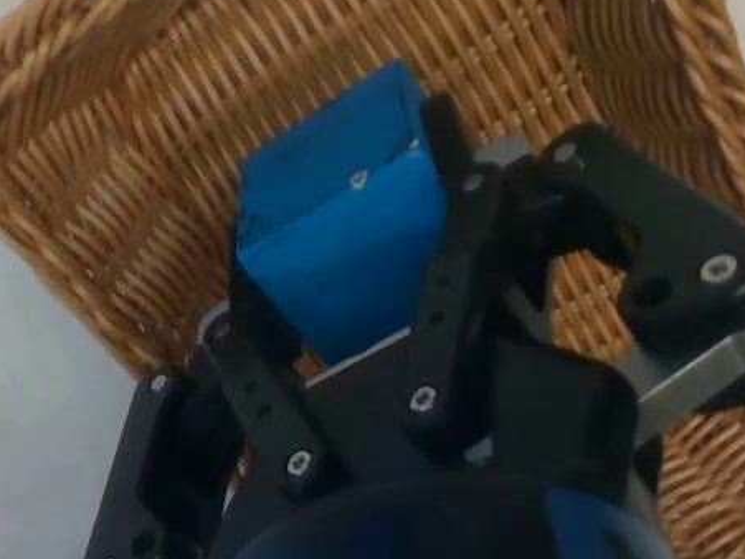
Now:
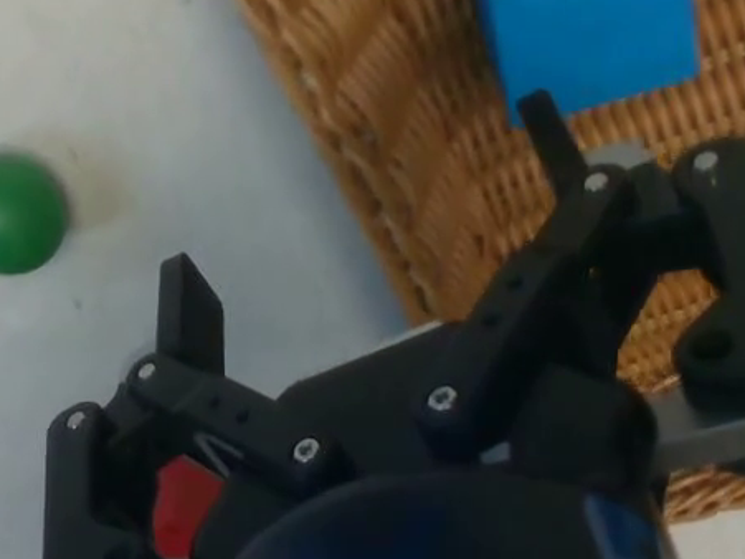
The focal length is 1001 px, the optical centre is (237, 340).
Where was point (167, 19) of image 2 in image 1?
out of view
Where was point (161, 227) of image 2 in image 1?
[4, 410]
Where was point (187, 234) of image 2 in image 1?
[31, 413]
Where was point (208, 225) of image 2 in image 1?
[50, 403]
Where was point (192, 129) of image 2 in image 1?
[14, 319]
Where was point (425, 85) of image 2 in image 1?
[218, 262]
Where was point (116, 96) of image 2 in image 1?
out of view
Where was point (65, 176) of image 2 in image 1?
out of view
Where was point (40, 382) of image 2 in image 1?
out of view
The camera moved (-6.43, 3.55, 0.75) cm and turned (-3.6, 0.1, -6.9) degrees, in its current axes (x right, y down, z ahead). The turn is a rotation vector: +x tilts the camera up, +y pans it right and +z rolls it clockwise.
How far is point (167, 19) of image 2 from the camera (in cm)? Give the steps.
Same point in image 1: out of view, so can't triangulate
Estimated depth ~ 33.9 cm
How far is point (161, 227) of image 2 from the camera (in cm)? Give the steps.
Same point in image 1: (4, 410)
Lens distortion: small
Without the rotation = (4, 410) rotated by (3.6, -0.1, 6.9) degrees = (0, 319)
Parallax in x = 0 - 161 = -161 px
Pixels from centre = 0 - 237 = -237 px
Depth = (focal length * move right - pixels from centre * move ahead) / parallax = (1001 * (-6.43) - (-237) * 0.75) / (-161) = (-6436.43 - (-177.75)) / (-161) = -6258.68 / (-161) = 38.9 cm
